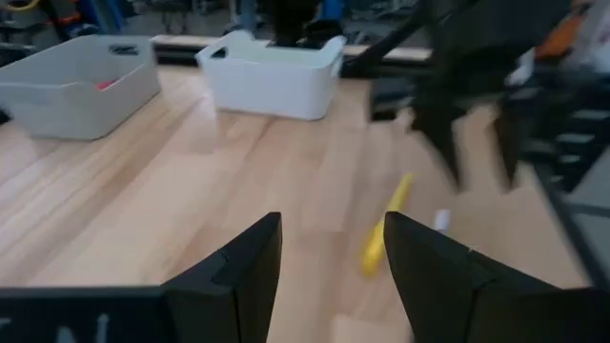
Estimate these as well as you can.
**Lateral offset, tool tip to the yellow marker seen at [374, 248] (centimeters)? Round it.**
right: 5

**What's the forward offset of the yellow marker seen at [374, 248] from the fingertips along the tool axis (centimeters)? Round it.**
13

